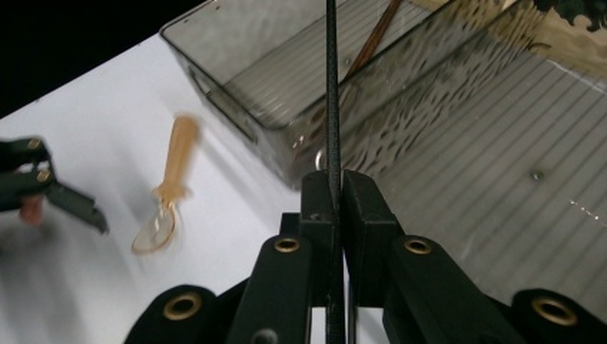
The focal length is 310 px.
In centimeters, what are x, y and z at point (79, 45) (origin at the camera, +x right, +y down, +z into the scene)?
(-30.7, -17.4, 42.3)

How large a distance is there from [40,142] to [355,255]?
0.216 metres

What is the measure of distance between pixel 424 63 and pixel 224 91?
0.153 meters

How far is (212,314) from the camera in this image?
5.4cm

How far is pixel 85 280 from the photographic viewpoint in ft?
0.740

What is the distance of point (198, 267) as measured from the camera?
218 mm

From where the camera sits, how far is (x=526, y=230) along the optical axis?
7.71 inches

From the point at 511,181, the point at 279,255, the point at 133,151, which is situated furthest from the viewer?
the point at 133,151

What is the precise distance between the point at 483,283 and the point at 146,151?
28.1 cm

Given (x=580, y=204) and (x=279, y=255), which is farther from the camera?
(x=580, y=204)

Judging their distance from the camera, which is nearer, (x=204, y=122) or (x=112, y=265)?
(x=112, y=265)

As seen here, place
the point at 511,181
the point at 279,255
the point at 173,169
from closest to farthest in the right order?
the point at 279,255 < the point at 511,181 < the point at 173,169

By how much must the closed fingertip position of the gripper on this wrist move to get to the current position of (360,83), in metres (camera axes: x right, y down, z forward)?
(0.027, -0.062, 0.082)

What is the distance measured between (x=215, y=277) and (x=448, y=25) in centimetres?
24.5

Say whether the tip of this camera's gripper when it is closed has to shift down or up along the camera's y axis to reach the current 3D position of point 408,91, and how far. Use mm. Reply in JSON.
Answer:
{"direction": "up", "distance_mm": 53}

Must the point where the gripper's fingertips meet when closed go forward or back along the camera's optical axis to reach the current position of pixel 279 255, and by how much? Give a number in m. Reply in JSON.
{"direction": "back", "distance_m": 0.047}

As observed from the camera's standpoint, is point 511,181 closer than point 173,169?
Yes

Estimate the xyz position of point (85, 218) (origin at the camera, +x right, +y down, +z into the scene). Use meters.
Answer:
(-0.135, 0.029, 0.191)

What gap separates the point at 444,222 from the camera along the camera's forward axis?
206mm

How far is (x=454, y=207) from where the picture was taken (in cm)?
21.1

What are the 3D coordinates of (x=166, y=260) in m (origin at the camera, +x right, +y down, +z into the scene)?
(-0.099, 0.064, 0.224)

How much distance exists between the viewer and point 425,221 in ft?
0.685

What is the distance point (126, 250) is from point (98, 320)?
0.159ft

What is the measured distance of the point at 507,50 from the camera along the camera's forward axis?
245mm

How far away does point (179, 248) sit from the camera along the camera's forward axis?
0.746ft

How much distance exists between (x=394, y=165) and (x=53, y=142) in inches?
12.78

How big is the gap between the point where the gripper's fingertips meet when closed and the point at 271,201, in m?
0.130
